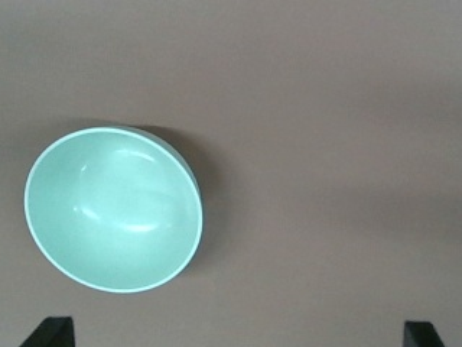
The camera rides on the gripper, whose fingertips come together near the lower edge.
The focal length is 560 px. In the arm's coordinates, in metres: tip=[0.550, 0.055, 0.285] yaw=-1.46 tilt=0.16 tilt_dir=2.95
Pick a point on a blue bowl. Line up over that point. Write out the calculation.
Blue bowl: at (111, 195)
Going straight down, the gripper lands at: (280, 108)
Error right in the picture: about -0.140 m
Error up in the picture: about -0.074 m
Picture right, in the arm's axes = (cos(yaw), sin(yaw)) = (cos(-1.46), sin(-1.46)) = (0.111, -0.994)
Picture up, in the arm's axes = (-sin(yaw), cos(yaw)) = (0.994, 0.111)
Move = error right * picture right + error up * picture up = -0.140 * (0.111, -0.994) + (-0.074) * (0.994, 0.111) = (-0.089, 0.131) m
Target = tip + move = (0.550, 0.055) + (-0.089, 0.131) = (0.461, 0.186) m
Distance to move = sqrt((-0.089)^2 + 0.131^2) = 0.158 m
Already lined up (within 0.02 m)? 0.158 >= 0.02, so no
